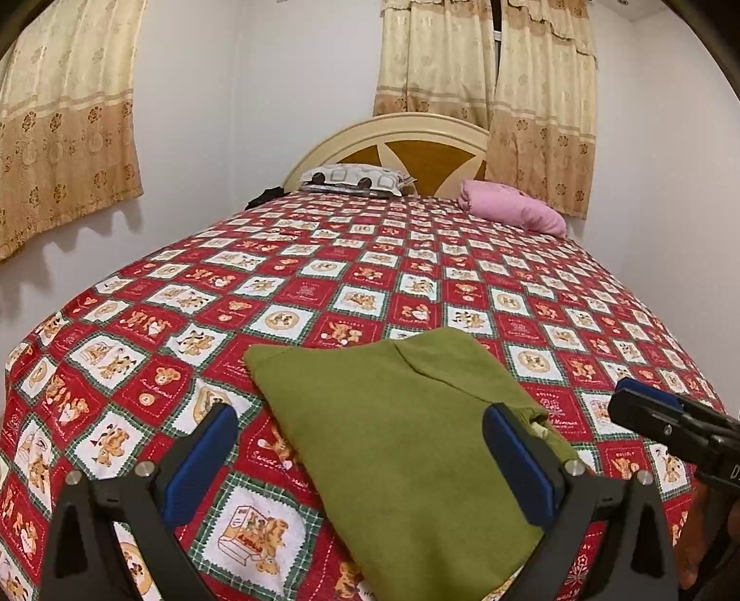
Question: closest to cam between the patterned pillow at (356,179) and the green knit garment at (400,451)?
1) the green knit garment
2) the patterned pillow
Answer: 1)

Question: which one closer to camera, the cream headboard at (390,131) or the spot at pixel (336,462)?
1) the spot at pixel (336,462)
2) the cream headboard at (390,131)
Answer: 1)

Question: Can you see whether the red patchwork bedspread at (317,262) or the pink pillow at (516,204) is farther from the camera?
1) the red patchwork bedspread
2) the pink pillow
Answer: 2)

